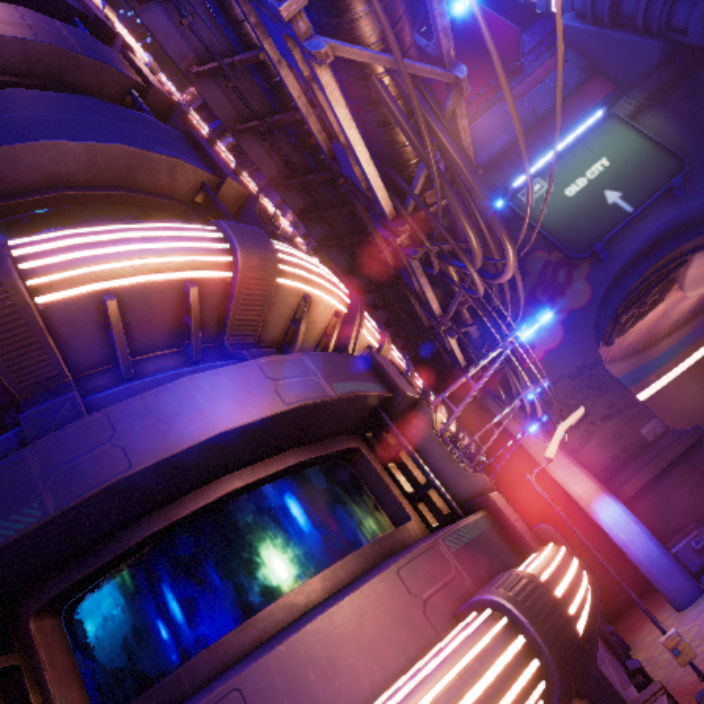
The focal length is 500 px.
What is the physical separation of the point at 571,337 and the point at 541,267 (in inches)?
162

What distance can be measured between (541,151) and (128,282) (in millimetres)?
30918

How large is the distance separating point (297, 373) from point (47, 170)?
14.3 ft

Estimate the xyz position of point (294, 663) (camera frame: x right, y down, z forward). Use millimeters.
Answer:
(-367, 2087, 3402)

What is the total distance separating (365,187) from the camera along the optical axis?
32.6ft

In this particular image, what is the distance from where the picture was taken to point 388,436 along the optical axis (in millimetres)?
6195

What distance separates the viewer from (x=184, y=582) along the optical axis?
4.32 meters

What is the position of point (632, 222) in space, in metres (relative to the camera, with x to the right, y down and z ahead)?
(14.43, -6.65, 24.53)

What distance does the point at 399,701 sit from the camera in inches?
116

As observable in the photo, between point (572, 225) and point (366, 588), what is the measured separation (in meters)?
25.3

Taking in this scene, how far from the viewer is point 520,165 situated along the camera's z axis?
30.1 m

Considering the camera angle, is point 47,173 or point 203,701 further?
point 47,173

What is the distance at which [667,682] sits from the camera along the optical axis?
12.5 metres

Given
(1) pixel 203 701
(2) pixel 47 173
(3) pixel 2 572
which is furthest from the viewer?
(2) pixel 47 173

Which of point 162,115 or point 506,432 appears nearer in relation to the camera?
point 162,115

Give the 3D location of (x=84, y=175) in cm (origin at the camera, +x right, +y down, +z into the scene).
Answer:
(-347, -232, 699)

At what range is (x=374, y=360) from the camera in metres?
6.31

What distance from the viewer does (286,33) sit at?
669 cm

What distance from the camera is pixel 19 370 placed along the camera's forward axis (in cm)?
464

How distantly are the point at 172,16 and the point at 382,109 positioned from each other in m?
4.50

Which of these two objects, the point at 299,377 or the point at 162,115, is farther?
the point at 162,115

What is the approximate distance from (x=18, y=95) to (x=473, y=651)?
8.35 m

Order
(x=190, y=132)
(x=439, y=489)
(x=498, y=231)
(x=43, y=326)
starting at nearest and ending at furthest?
(x=43, y=326) < (x=439, y=489) < (x=498, y=231) < (x=190, y=132)
